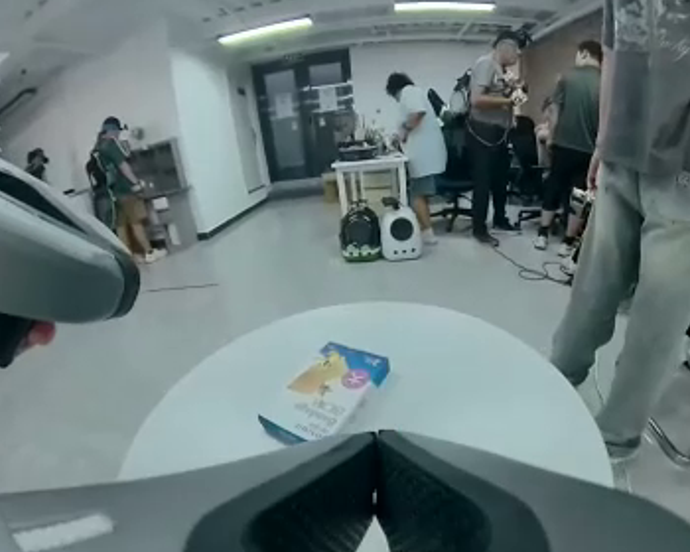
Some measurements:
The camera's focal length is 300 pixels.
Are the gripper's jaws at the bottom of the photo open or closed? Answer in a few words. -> They are closed.
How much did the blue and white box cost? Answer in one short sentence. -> I can't tell its price from the photo.
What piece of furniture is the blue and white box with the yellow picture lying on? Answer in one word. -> Table
What depth does the camera see point (245, 109) at? -> 4.76 metres
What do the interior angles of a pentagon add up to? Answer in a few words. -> 540 degrees
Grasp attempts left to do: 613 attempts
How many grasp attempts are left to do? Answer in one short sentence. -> There are 613 attempts left to do.
Estimate the camera's range to the box @ (328, 387). -> 0.32 metres
i need the depth for point (200, 40) -> 3.43 metres
Depth to point (235, 367), please. -> 0.40 metres
